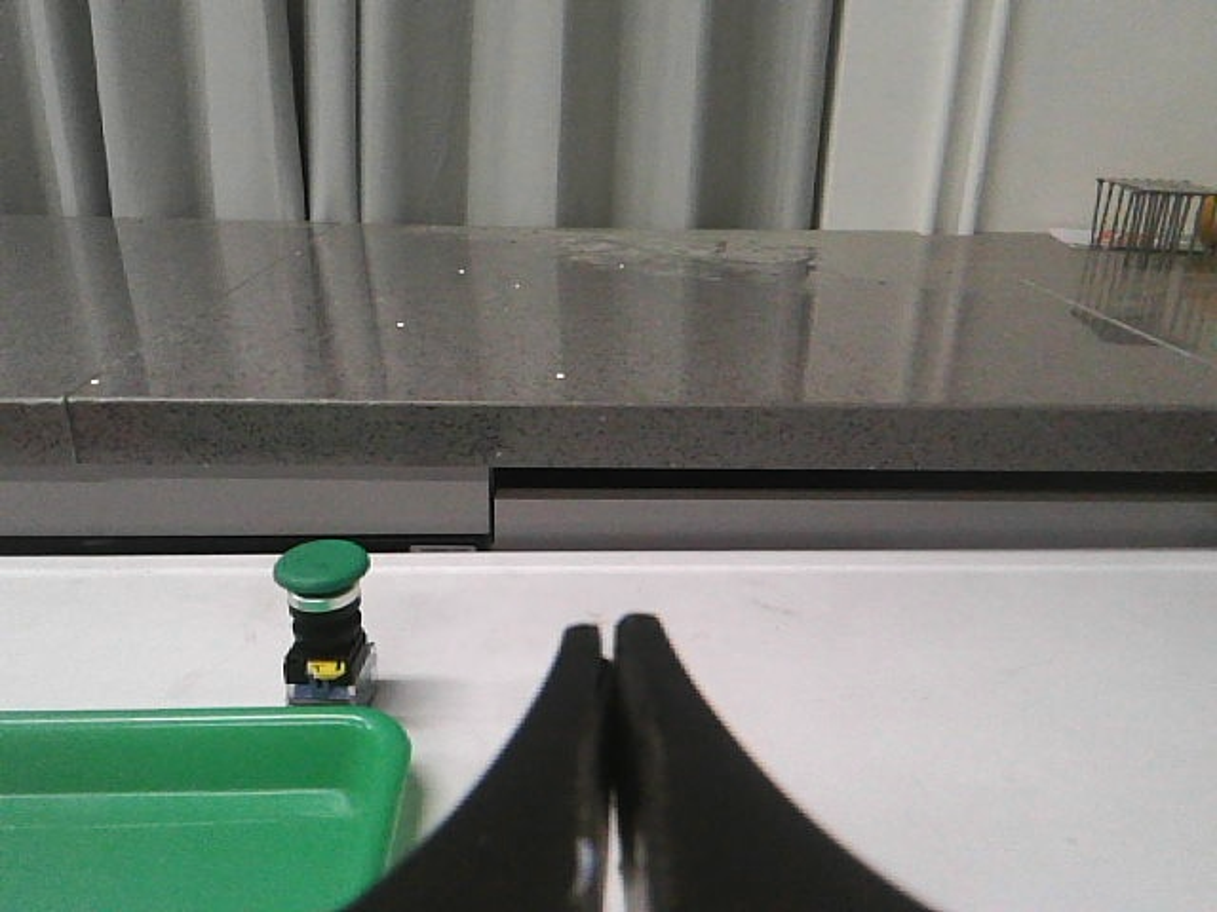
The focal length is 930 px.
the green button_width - 3.7 centimetres
